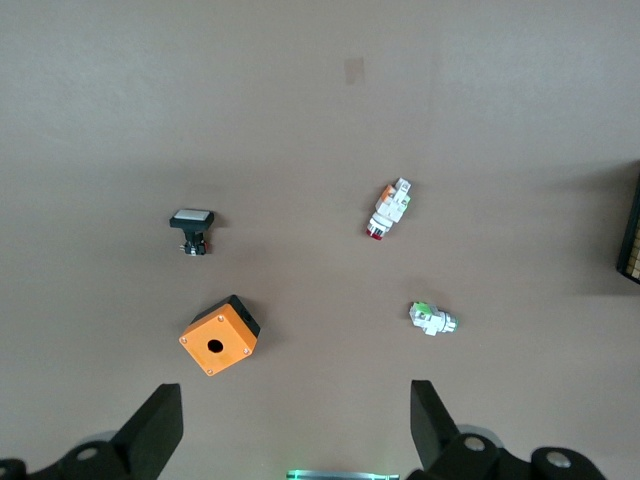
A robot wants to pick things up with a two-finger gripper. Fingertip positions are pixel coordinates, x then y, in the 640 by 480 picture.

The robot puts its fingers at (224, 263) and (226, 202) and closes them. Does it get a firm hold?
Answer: No

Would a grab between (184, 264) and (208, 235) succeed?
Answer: No

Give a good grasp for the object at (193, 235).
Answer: [[178, 242], [220, 219]]

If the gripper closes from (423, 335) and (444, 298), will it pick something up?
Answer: Yes

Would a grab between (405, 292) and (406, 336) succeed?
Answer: No

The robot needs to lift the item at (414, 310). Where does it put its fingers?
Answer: [[421, 337], [443, 294]]

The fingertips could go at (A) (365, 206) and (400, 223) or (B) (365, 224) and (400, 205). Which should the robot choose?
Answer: A

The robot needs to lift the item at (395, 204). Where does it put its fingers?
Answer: [[370, 198], [405, 216]]

